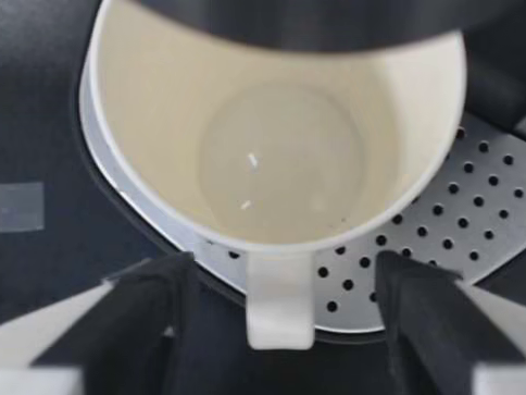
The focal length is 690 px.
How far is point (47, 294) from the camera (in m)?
0.259
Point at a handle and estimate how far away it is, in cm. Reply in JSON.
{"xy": [280, 310], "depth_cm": 15.0}
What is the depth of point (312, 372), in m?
0.255
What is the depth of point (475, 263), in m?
0.224
